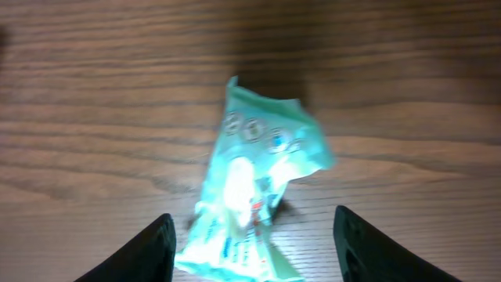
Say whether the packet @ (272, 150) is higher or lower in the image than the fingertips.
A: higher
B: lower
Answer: A: higher
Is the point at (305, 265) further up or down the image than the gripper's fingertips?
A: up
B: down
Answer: B: down
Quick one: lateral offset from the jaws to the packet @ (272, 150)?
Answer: right by 1.2 cm
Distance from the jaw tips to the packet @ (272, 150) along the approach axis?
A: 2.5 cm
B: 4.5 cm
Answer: B: 4.5 cm
